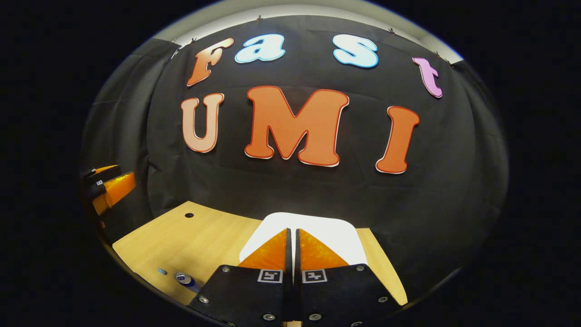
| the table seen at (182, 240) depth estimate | 38.6cm |
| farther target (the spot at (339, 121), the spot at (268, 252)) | the spot at (339, 121) |
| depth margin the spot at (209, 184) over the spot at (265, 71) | 19.9cm |
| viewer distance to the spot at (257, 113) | 49.6cm |
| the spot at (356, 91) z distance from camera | 42.4cm |
